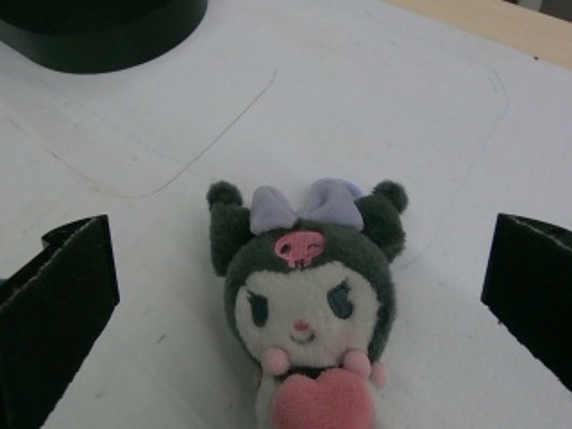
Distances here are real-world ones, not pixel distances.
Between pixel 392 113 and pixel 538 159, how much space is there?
0.083m

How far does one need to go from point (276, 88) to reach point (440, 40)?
123mm

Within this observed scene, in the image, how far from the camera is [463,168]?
0.724 ft

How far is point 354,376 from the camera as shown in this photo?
0.117m

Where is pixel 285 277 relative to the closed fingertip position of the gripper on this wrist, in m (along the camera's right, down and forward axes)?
(-0.001, 0.015, 0.019)

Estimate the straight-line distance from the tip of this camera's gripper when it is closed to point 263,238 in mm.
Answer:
34

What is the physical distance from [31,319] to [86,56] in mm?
237

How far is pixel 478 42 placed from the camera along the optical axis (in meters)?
0.276

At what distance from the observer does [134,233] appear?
0.195 metres

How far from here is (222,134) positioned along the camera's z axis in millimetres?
229

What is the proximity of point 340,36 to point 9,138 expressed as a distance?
9.00 inches

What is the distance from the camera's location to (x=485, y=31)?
0.974 feet

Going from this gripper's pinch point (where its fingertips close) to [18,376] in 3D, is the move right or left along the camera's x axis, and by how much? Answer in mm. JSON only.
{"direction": "left", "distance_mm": 42}

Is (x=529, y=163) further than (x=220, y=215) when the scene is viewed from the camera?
Yes

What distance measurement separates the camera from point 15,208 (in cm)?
20.2

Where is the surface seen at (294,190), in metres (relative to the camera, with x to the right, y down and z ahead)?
(0.004, -0.013, 0.210)

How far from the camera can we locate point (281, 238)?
0.144 meters

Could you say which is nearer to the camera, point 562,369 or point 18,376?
point 18,376

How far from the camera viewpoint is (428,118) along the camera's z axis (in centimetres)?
23.9

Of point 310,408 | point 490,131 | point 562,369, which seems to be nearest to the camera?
point 562,369

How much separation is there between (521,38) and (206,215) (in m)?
0.262

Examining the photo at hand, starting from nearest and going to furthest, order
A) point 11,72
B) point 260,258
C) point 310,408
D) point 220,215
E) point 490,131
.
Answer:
point 310,408 < point 260,258 < point 220,215 < point 490,131 < point 11,72

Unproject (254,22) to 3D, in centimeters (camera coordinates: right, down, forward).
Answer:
(-2.4, -14.2, 28.6)

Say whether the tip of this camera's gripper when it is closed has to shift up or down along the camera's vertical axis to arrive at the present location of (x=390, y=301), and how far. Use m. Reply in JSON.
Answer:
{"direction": "down", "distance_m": 0.024}

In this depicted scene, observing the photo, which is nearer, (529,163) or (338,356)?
(338,356)

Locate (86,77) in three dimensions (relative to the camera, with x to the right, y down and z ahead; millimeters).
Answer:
(-136, -93, 254)

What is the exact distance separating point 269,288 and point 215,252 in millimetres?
38
